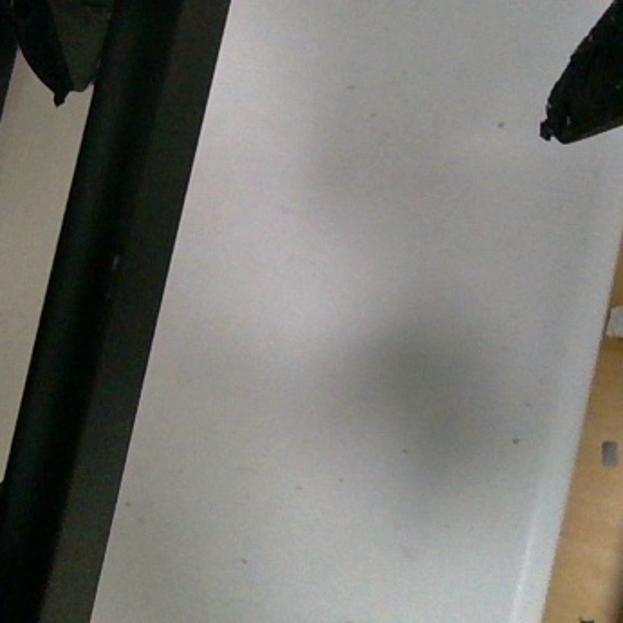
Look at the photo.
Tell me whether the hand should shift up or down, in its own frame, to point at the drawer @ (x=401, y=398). down
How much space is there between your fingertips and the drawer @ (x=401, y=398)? 128 millimeters
